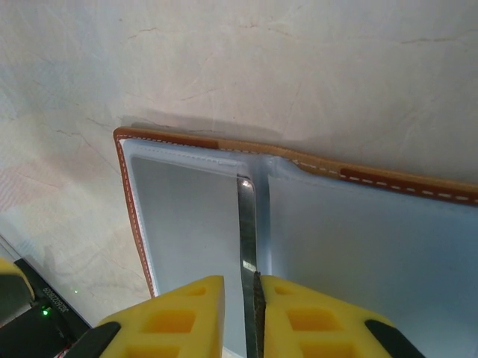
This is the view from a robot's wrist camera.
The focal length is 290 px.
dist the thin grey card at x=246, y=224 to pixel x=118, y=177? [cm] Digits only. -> 9.1
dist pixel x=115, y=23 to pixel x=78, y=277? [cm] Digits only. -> 23.8
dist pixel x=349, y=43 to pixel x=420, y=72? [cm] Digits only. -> 1.7
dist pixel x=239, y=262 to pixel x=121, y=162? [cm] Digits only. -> 6.5
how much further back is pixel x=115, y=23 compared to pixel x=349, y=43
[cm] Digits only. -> 4.3
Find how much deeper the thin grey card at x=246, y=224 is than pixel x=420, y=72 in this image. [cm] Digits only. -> 3.0
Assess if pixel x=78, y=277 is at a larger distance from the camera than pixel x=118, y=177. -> Yes.
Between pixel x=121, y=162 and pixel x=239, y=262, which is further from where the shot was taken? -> pixel x=121, y=162
